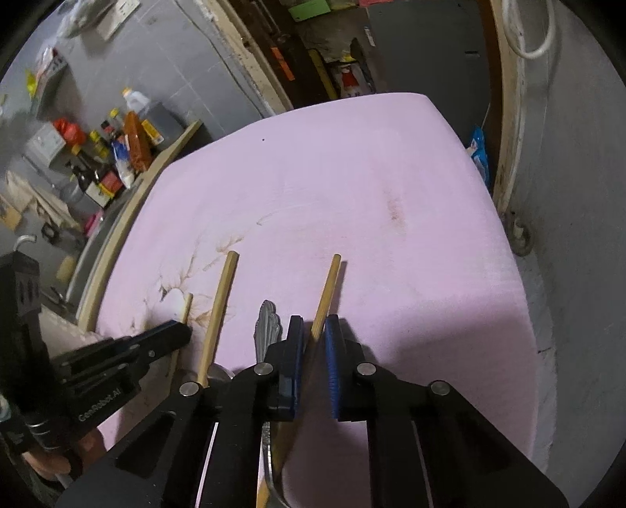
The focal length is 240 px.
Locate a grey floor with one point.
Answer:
[579,274]

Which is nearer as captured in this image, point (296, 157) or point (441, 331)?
point (441, 331)

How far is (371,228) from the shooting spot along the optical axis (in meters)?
0.144

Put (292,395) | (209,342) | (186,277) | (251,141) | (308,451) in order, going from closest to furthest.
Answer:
(292,395), (308,451), (209,342), (186,277), (251,141)

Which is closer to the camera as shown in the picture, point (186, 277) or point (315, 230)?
point (315, 230)

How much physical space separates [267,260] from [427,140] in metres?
0.164

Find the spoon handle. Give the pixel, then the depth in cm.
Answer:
(267, 324), 14.0 cm

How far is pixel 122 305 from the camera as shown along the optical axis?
237 mm

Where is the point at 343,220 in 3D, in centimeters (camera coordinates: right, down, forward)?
(2.2, -2.7, 15.7)

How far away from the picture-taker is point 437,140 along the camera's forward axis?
16.5 cm

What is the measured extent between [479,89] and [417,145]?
3.381ft

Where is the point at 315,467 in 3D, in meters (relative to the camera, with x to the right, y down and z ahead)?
(0.003, 0.099, 0.084)

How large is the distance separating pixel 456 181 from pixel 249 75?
62.1 centimetres

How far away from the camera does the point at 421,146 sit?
16.6cm

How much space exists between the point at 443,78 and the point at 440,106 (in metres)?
0.141

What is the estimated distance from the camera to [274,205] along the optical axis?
0.194 meters

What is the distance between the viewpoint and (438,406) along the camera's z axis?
0.175ft

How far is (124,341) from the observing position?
134 millimetres

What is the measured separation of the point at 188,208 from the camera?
0.257m
